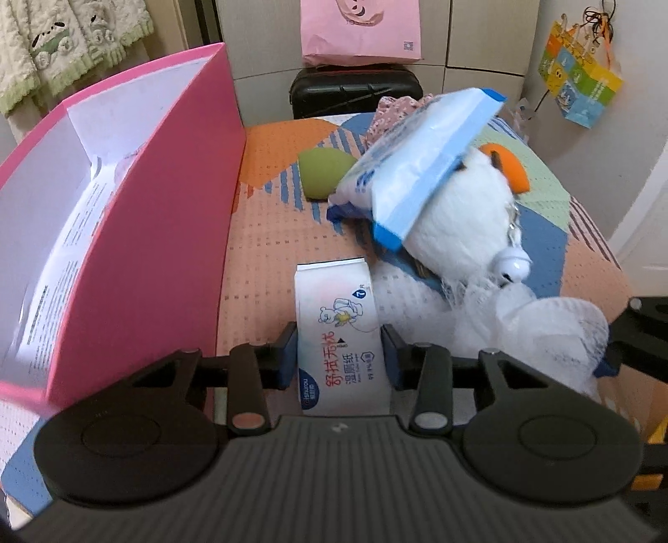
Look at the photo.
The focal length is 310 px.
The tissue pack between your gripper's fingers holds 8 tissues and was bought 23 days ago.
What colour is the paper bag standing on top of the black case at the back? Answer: Light pink
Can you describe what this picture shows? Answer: Your black gripper is holding a small white tissue pack over a colourful patchwork surface, with a pink box on the left and a blue and white packet, a white fluffy item and sponge-like pieces behind it.
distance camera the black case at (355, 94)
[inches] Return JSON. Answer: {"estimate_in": 27.9}
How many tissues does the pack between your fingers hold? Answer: The pack holds 8 tissues.
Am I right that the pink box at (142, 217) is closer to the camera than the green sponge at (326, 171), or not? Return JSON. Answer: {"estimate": true}
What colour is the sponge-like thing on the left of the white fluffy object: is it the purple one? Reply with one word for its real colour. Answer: Green
